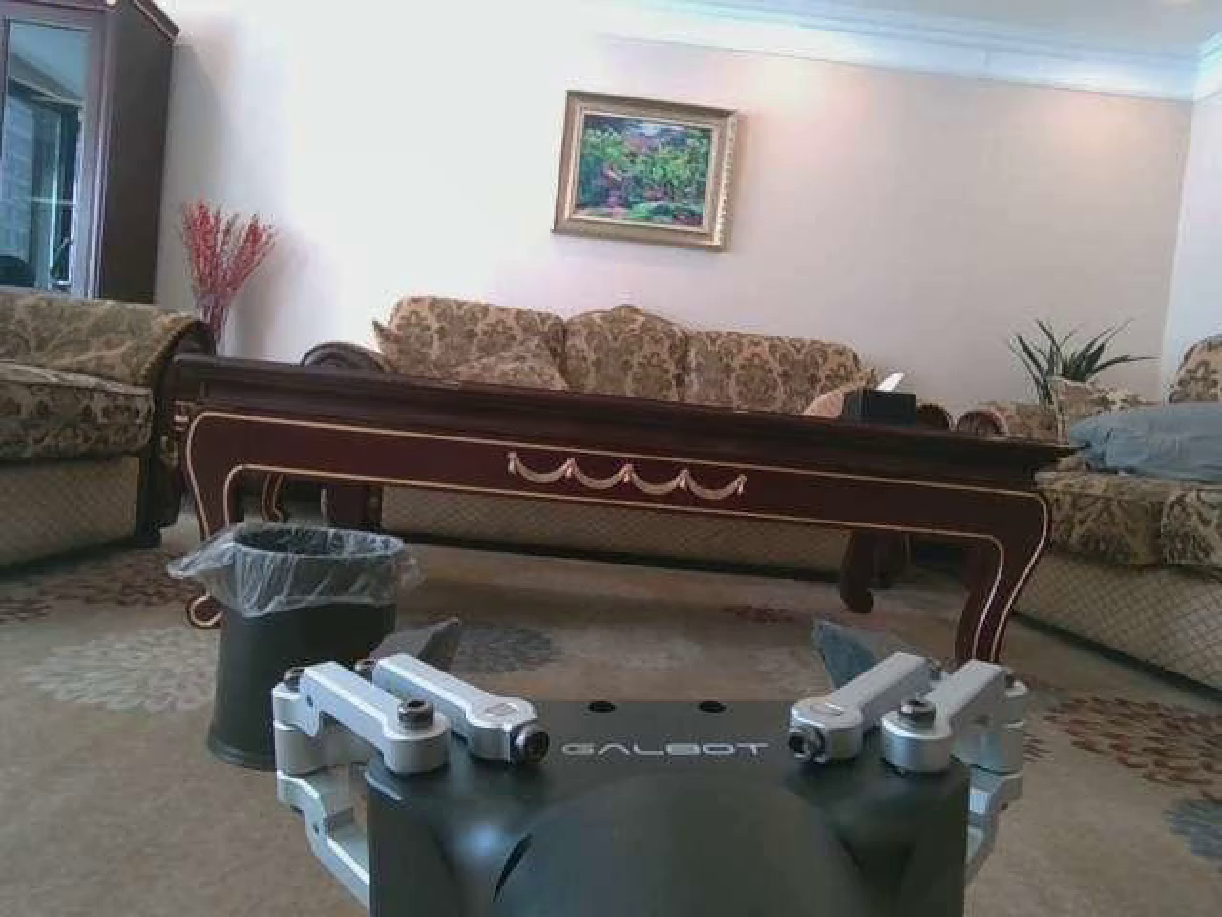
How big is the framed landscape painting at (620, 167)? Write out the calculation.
Actual size ≈ 77.3 cm
Edge pixels: (562, 161), (729, 179)
Size in the image = sqrt((729 - 562)^2 + (179 - 161)^2) = 168 px
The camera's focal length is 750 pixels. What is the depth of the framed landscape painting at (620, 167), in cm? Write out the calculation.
Distance from the camera = focal length * actual size / size in the image = 750 * 77.3 / 168 = 345.1 cm
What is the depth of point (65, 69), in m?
2.98
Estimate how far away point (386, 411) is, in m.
1.39
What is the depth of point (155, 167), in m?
3.28
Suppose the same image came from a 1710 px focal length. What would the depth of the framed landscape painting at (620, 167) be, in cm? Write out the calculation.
Distance from the camera = focal length * actual size / size in the image = 1710 * 77.3 / 168 = 786.8 cm
